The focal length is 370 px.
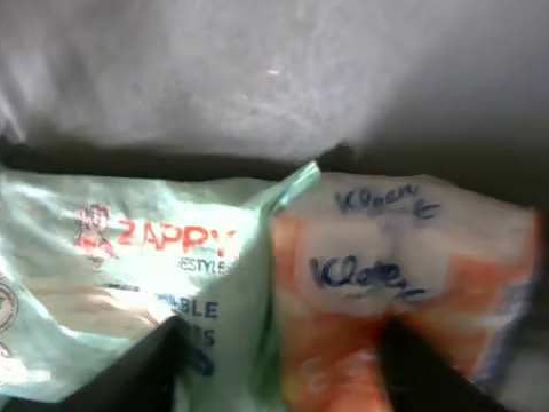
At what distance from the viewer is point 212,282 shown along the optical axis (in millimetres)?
84

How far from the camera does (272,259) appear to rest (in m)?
0.082

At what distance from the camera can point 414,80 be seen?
0.254 ft

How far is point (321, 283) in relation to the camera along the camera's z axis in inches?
3.10

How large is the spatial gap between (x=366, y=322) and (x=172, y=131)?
70 millimetres

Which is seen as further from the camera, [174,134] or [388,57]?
[174,134]

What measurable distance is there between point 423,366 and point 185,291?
0.170ft

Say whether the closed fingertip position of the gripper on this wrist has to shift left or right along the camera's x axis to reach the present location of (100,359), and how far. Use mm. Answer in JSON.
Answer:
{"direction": "left", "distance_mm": 42}

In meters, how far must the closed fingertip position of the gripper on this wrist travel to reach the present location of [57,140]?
0.091

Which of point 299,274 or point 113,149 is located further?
point 113,149

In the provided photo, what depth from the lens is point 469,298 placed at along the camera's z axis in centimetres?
7.6

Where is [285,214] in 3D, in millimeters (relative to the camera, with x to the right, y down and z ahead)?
(2, 2, 80)

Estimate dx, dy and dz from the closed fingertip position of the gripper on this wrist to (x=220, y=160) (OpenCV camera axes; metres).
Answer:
(-0.015, -0.046, 0.006)

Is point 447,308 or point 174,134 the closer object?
point 447,308

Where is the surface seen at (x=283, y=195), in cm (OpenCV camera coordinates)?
(0.2, -0.2, 8.3)

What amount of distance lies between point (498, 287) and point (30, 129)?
13.9 cm

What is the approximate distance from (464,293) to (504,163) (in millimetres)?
29

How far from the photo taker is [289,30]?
0.082m

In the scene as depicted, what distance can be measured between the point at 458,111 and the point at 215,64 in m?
0.057

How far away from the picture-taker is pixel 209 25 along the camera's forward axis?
8.7 centimetres

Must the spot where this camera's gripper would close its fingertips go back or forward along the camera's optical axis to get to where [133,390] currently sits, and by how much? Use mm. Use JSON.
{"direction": "back", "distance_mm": 26}

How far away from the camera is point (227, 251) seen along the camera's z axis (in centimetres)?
8.3

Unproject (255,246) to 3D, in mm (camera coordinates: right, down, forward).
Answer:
(-4, 9, 82)

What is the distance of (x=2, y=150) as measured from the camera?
125 millimetres

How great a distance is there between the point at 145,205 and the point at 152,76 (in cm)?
3.6
